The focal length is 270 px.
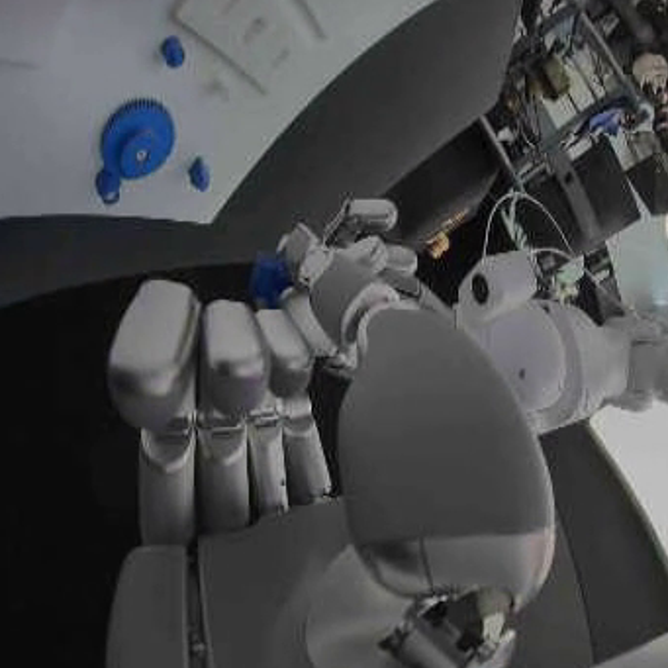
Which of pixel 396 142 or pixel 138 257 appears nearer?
pixel 138 257

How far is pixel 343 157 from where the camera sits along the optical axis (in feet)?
1.266

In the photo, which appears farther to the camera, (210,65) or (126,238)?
(126,238)

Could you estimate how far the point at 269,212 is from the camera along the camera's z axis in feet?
1.309

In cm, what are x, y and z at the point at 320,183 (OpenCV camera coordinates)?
(-2.2, -20.1, 41.5)

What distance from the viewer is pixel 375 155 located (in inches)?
17.02

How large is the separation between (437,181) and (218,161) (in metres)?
1.208

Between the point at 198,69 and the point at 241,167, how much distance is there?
12.6 cm

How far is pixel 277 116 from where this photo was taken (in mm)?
235

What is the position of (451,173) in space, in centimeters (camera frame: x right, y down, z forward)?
(56.2, -62.1, 111.9)

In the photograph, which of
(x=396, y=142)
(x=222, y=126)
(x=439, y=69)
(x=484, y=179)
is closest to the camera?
(x=222, y=126)

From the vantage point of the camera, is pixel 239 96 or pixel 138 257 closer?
pixel 239 96

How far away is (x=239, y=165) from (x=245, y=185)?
4.2cm

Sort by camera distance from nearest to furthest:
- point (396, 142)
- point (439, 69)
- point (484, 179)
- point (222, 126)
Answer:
point (222, 126) → point (439, 69) → point (396, 142) → point (484, 179)

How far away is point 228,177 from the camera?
0.874 feet

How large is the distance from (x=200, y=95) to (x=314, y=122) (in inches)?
5.95

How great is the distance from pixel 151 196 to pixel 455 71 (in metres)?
0.429

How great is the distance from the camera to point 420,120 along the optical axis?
0.397m

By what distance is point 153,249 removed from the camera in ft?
0.928

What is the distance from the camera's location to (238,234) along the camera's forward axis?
15.53 inches

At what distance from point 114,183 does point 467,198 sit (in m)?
1.401

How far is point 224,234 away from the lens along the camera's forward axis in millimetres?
367

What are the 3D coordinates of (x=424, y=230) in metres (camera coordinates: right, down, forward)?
(0.471, -0.437, 1.307)
